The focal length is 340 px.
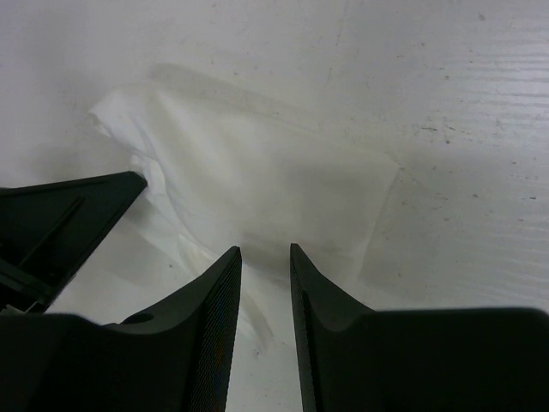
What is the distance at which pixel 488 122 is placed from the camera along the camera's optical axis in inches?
5.09

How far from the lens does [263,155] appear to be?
0.175 meters

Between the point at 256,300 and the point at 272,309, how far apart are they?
0.034ft

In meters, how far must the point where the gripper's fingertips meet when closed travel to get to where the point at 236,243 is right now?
0.045

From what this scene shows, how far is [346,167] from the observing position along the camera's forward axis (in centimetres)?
16.0

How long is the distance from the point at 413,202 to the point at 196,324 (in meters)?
0.114

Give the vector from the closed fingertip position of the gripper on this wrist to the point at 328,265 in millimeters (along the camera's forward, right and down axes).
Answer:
(23, 32, 10)

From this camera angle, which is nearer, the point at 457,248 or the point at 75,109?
the point at 457,248

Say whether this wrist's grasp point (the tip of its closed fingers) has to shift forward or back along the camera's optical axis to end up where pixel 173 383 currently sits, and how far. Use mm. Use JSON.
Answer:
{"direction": "back", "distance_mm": 90}

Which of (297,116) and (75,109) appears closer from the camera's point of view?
(297,116)

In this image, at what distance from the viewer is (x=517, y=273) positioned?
0.432 feet

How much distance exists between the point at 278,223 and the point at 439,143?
8.5 centimetres

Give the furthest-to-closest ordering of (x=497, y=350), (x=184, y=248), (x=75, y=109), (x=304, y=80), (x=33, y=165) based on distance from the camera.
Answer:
1. (x=33, y=165)
2. (x=75, y=109)
3. (x=184, y=248)
4. (x=304, y=80)
5. (x=497, y=350)

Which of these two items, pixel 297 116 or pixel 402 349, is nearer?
pixel 402 349

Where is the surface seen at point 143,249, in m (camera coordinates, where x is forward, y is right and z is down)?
(0.259, -0.102, 0.031)

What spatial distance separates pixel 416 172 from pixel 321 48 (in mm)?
74

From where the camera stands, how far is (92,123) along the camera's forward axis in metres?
0.272

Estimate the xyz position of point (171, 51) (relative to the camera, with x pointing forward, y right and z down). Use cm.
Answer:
(21.3, -6.6, -10.0)

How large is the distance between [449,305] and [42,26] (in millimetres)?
374

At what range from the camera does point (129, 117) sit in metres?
0.191

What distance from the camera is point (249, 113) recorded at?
0.594 ft

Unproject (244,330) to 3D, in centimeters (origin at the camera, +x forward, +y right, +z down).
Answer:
(21.2, -2.0, 7.7)

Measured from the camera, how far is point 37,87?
311 millimetres

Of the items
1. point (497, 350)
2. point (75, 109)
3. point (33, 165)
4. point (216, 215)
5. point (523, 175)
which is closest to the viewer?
point (497, 350)

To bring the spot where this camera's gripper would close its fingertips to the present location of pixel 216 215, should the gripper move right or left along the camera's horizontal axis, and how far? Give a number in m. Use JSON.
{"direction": "left", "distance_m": 0.028}

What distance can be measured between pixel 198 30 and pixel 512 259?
0.654 feet

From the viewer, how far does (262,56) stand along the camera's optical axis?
0.584 feet
